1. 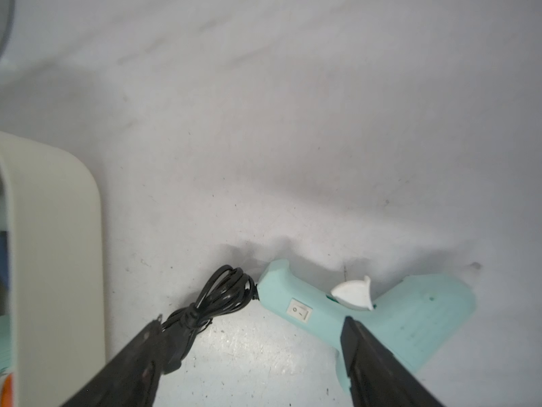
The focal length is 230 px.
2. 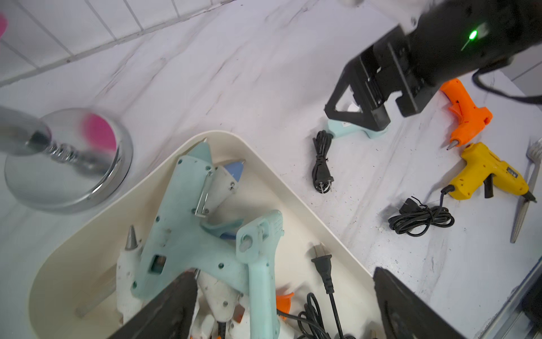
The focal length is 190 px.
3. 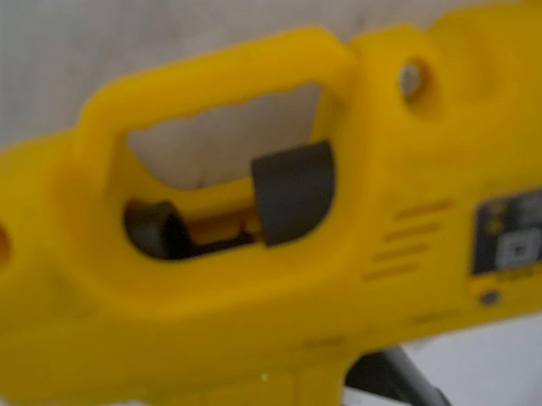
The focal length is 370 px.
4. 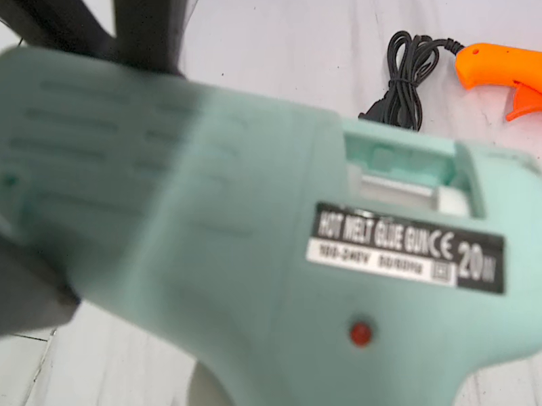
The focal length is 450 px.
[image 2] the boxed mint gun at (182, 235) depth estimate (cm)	19.5
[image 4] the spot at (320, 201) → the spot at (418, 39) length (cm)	32.0
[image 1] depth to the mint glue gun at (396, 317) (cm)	14.8
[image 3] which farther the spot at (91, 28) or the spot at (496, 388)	spot at (496, 388)
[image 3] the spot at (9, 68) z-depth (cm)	5.5
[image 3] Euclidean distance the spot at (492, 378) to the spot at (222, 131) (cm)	8.6
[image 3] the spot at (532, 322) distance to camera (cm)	8.2
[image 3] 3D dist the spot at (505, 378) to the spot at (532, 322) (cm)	1.8
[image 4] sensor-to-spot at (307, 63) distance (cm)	42.0
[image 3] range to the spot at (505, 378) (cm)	9.0
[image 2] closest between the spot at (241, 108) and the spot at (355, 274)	spot at (355, 274)
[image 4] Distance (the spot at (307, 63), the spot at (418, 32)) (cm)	10.4
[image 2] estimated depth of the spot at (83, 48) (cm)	32.9
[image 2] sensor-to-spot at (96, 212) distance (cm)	26.4
